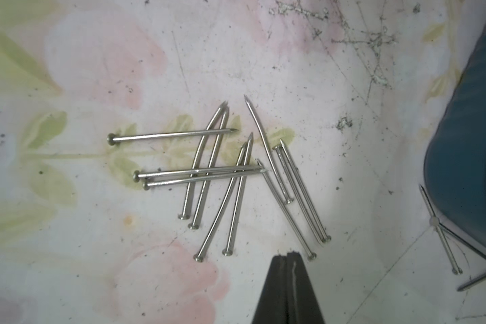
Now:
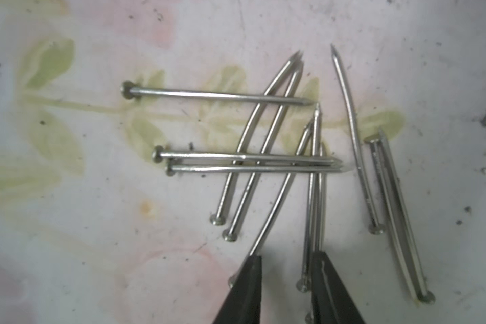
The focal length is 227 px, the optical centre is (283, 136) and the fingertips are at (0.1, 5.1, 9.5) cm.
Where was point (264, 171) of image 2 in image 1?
[212, 179]
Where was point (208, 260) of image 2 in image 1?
[179, 249]
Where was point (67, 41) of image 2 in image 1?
[61, 113]
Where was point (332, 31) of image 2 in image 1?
[244, 87]
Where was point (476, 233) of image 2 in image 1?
[348, 193]
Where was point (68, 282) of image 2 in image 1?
[64, 296]
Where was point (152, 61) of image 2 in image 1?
[126, 118]
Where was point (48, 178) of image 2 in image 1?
[45, 213]
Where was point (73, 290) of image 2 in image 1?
[69, 301]
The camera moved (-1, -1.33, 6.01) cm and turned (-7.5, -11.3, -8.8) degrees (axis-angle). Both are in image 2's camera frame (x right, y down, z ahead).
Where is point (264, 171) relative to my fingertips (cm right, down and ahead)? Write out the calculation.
In image 1: (212, 179)
Lens distortion: small
Corrected for the turn = (212, 179) rotated by (7.5, 11.3, 8.8) degrees = (256, 140)
Disparity in y = 140 - 171 = -31 px
Pixels from centre = 140 - 136 = 4 px
Depth = (focal length * move down - pixels from centre * move ahead) / disparity = (227 * (-1.33) - 4 * 6.01) / (-31) = (-301.91 - 24.04) / (-31) = -325.95 / (-31) = 10.5 cm
Right of the camera = (x - centre x) * depth / focal length = (264 - 283) * 10.5 / 227 = -0.9 cm
Down from the camera = (y - centre y) * depth / focal length = (171 - 136) * 10.5 / 227 = 1.6 cm
Offset = (right, down, depth) - fingertips = (-0.9, 1.6, 10.5) - (0.1, 5.1, 9.5) = (-1.0, -3.5, 1.0) cm
Would closing now pinch that exact spot? no
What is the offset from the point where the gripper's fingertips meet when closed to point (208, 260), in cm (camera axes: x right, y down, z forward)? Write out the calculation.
In image 1: (179, 249)
Lens distortion: small
Corrected for the turn = (179, 249) rotated by (7.5, 11.3, 8.8) degrees = (221, 196)
Disparity in y = 196 - 260 = -64 px
Pixels from centre = 196 - 136 = 60 px
Depth = (focal length * move down - pixels from centre * move ahead) / disparity = (227 * (-1.33) - 60 * 6.01) / (-64) = (-301.91 - 360.6) / (-64) = -662.51 / (-64) = 10.4 cm
Right of the camera: about -3.5 cm
Down from the camera: about 5.3 cm
Offset = (right, down, depth) - fingertips = (-3.5, 5.3, 10.4) - (0.1, 5.1, 9.5) = (-3.6, 0.2, 0.9) cm
Would closing now pinch that exact spot? maybe
